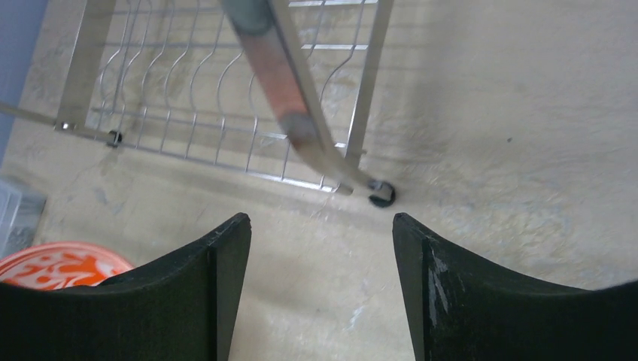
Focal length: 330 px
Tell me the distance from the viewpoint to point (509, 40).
It's 26.3 cm away.
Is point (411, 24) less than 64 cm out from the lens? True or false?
true
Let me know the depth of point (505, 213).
About 24.8 cm.
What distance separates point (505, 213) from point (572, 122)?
That's roughly 8.2 cm.
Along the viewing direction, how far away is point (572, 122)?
Estimated at 23.9 cm.
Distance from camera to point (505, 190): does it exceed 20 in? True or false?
false
